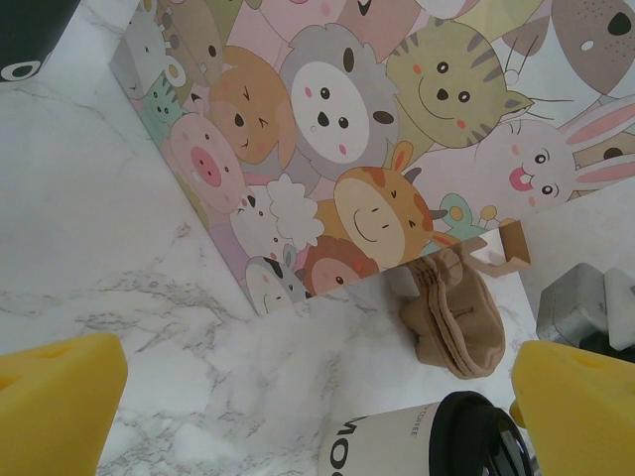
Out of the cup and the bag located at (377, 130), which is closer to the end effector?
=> the bag
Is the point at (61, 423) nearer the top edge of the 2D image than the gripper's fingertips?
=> no
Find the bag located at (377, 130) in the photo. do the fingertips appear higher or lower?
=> lower
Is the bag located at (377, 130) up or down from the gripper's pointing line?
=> up
